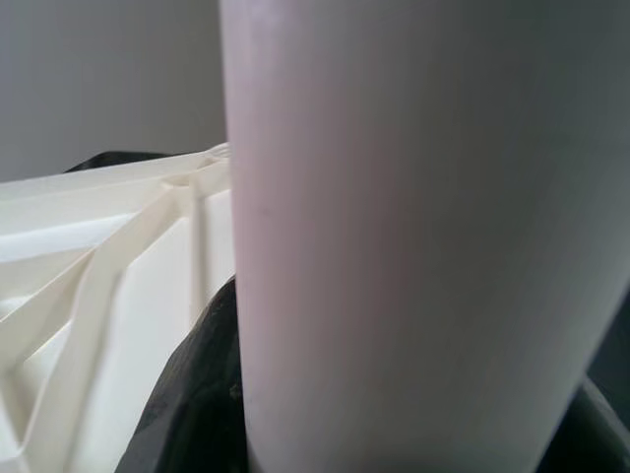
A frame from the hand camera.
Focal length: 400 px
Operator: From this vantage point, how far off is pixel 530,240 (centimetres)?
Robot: 4.7 centimetres
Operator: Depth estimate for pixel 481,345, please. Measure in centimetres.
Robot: 5.2 centimetres
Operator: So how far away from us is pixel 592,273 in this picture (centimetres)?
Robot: 5.1 centimetres
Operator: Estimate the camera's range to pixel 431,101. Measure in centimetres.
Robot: 4.2 centimetres
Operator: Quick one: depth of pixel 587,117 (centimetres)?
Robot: 4.3 centimetres
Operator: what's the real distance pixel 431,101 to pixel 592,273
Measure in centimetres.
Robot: 3.2 centimetres
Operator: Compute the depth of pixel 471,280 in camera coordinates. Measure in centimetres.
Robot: 4.9 centimetres
